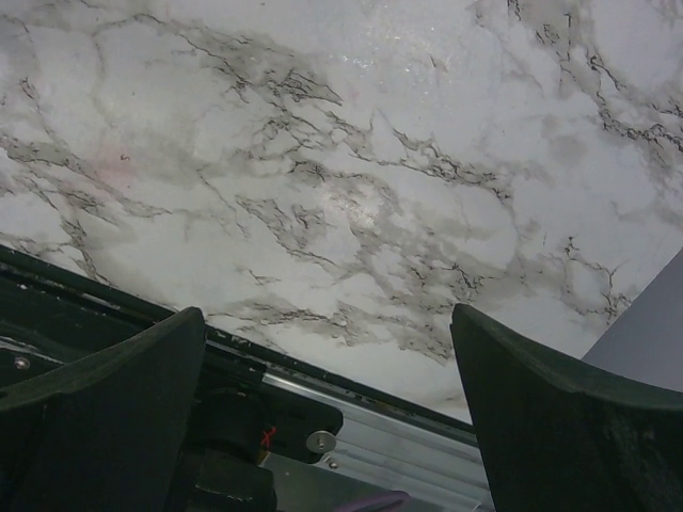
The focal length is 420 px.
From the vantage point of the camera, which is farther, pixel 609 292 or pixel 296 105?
pixel 609 292

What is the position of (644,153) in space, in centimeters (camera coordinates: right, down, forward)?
(21.7, -7.6, 30.0)

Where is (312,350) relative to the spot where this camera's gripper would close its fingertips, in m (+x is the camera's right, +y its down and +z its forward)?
(-0.022, 0.061, 0.217)

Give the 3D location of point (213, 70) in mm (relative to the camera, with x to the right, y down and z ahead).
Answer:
(-84, -121, 269)

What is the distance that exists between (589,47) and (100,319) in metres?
0.417

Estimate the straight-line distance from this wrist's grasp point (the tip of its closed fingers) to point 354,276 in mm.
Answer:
188

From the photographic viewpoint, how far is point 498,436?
10.2 centimetres

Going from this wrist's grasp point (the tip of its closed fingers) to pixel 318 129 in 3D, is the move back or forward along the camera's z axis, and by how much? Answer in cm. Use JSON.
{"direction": "forward", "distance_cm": 13.8}

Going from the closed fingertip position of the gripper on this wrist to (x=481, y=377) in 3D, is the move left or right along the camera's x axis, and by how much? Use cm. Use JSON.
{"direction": "right", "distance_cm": 4.4}

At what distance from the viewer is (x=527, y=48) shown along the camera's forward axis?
269 mm

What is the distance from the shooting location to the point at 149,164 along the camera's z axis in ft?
0.963

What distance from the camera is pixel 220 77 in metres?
0.271

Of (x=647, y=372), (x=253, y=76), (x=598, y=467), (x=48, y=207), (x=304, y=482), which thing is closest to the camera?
(x=598, y=467)

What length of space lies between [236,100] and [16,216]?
18.8 cm

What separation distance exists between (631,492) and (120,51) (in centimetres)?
31.9

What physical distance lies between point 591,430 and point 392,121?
253 mm

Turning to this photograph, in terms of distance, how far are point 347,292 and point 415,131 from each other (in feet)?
0.445

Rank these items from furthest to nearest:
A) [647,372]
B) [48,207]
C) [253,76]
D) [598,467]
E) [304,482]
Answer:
1. [304,482]
2. [647,372]
3. [48,207]
4. [253,76]
5. [598,467]

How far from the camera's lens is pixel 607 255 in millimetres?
335

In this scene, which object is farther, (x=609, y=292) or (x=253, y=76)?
(x=609, y=292)

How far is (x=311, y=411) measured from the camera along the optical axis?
392 mm

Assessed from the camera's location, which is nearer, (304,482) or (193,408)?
(193,408)

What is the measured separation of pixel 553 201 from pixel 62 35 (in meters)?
0.351

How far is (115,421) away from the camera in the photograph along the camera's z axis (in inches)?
3.56

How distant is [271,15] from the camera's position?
0.842ft

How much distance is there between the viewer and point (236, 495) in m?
0.266

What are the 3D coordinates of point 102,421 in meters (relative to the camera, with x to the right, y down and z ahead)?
(-0.050, 0.034, 0.086)
